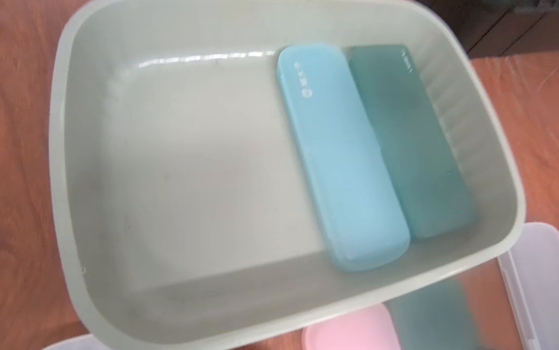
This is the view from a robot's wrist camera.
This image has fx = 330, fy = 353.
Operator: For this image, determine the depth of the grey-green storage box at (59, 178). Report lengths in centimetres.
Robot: About 21.4 cm from the camera.
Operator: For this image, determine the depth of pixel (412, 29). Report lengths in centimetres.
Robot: About 33.6 cm from the camera.
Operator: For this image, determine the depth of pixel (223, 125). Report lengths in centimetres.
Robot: About 30.7 cm from the camera.
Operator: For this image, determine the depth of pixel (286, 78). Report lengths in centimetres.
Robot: About 31.8 cm from the camera.
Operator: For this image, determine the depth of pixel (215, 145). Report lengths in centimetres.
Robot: About 29.9 cm from the camera.
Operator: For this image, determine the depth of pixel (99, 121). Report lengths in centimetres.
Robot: About 27.7 cm from the camera.
